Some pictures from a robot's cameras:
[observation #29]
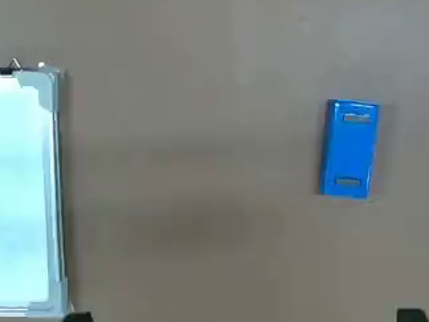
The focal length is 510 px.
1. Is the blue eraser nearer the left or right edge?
right
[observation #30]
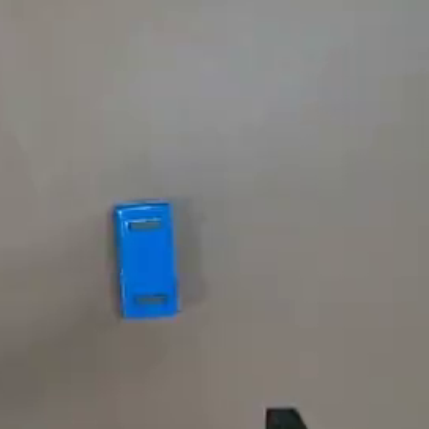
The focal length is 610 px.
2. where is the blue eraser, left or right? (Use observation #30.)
left
